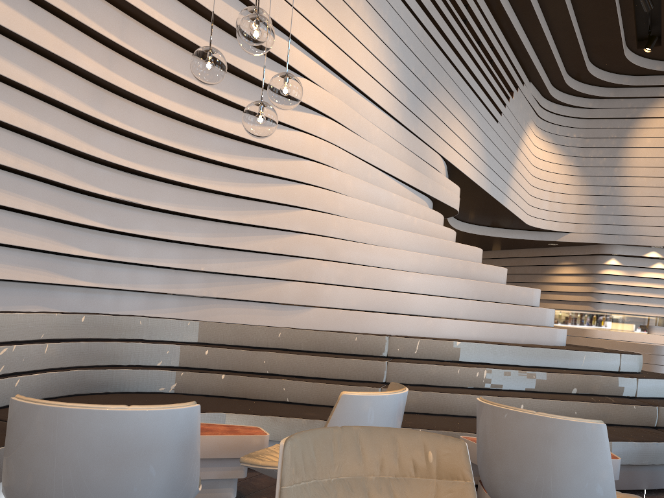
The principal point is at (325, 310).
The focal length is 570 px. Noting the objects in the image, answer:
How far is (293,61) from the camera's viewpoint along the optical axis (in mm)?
3913

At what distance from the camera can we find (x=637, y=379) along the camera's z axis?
4779mm

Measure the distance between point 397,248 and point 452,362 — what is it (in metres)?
1.08

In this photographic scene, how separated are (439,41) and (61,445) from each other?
5.86m

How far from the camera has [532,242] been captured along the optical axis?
11.4 m

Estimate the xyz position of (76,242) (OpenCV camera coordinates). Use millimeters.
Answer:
(-1478, -408, 3399)

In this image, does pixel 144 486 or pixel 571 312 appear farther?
pixel 571 312

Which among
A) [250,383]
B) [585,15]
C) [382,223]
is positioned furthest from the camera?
[585,15]

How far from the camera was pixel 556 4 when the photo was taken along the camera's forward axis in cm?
803

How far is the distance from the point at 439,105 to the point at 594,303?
694 cm

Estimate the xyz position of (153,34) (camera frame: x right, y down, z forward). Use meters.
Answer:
(-0.94, -1.52, 3.13)

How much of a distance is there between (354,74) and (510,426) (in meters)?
3.33

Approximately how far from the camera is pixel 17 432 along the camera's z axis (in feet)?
5.44

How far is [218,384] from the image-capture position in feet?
13.3

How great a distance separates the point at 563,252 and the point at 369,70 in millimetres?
8214

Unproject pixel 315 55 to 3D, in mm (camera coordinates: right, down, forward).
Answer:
(-71, -1845, 4129)

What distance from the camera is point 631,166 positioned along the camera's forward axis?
1059cm

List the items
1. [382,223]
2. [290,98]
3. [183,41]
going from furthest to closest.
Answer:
[382,223] > [183,41] > [290,98]

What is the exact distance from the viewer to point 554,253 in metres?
11.8

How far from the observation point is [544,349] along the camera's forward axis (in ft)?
15.7

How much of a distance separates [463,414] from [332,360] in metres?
1.03

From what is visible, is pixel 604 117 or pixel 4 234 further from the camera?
pixel 604 117

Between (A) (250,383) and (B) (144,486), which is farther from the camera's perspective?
(A) (250,383)
